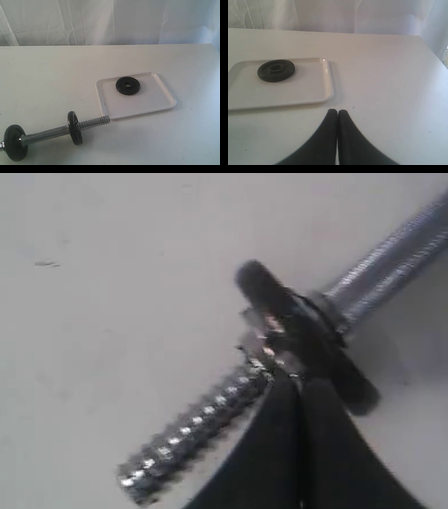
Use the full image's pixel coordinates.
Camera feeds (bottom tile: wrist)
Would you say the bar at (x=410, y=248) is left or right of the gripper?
Right
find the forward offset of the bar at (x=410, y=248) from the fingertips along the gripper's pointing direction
15.2 cm
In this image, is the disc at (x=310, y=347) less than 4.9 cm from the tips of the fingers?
Nope
